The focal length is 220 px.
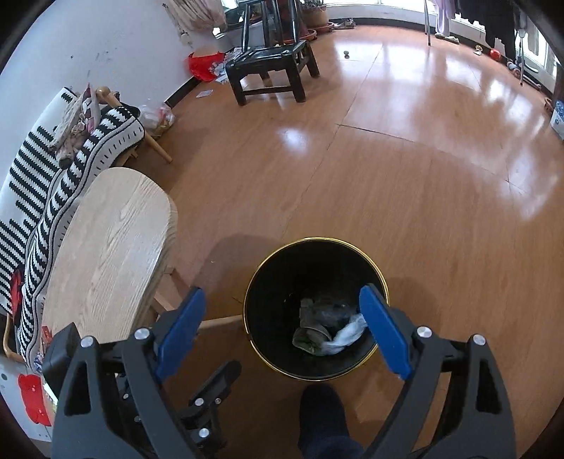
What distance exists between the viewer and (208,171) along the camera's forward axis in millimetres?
940

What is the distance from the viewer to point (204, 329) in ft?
1.416

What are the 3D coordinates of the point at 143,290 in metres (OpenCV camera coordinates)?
(-0.162, 0.069, 0.205)

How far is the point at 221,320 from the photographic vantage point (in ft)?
1.610

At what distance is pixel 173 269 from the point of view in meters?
0.762

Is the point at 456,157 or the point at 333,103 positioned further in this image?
the point at 333,103

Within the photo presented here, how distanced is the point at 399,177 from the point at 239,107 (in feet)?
3.273

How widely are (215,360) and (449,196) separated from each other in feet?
3.106

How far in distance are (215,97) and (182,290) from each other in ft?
4.467

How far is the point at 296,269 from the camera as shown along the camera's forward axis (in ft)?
1.569

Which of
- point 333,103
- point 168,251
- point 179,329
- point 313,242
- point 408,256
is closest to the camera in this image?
point 179,329

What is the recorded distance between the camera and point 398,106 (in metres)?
0.802

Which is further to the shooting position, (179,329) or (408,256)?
(408,256)

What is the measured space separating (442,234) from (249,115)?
3.499 ft

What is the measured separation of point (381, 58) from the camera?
105.8 cm

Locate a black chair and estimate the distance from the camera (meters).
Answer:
(271, 67), 0.851 meters

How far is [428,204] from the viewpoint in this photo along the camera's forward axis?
1.911 feet

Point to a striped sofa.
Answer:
(38, 197)

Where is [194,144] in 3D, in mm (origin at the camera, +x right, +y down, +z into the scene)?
(-511, -495, 1093)
